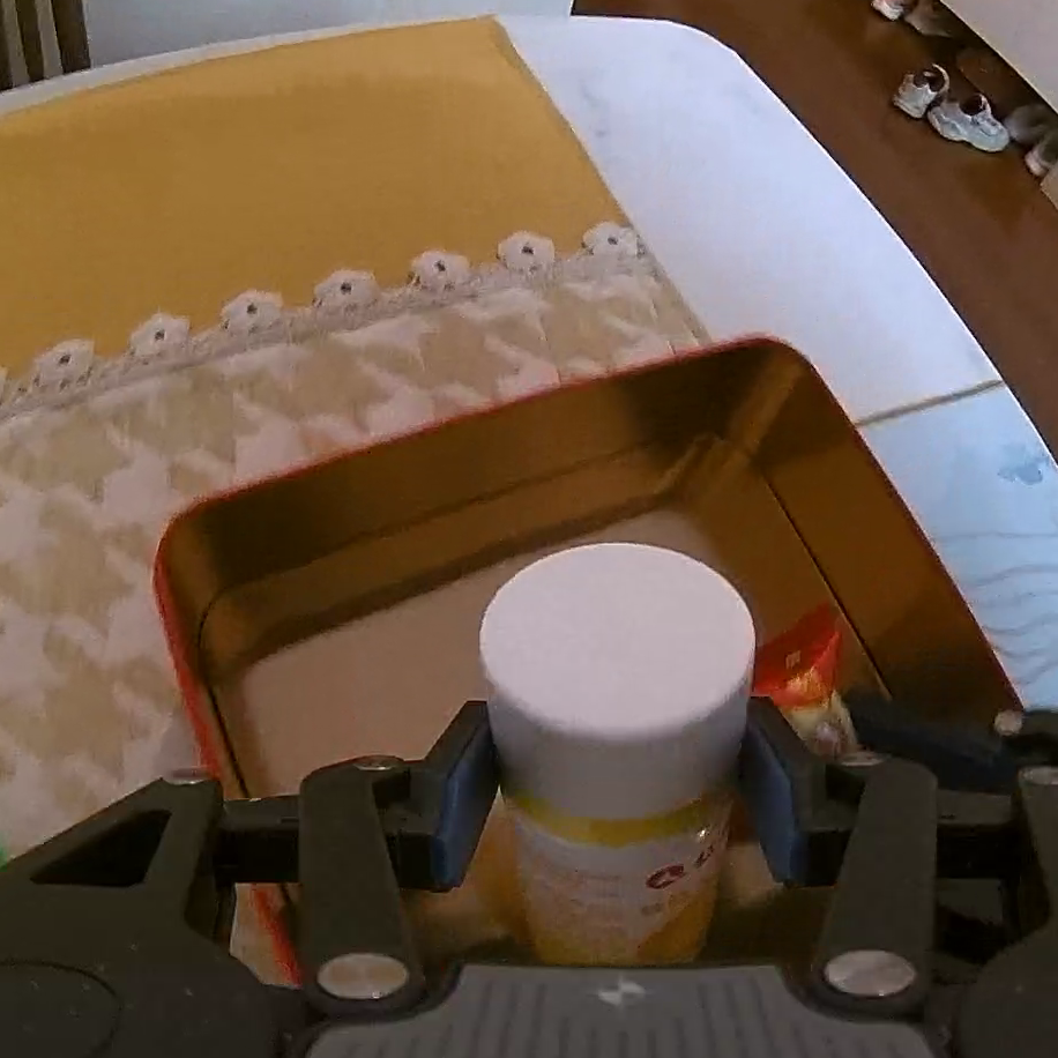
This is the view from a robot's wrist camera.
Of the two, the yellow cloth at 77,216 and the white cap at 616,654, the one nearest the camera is the white cap.
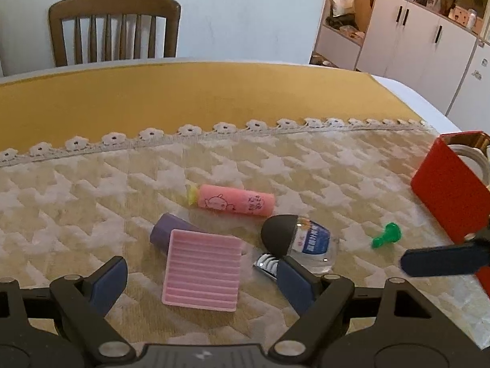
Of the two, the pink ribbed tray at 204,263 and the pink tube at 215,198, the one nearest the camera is the pink ribbed tray.
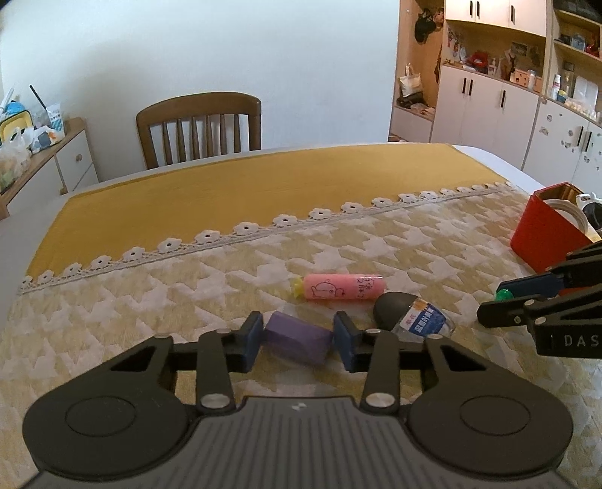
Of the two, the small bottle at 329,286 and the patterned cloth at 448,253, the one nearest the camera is the small bottle.
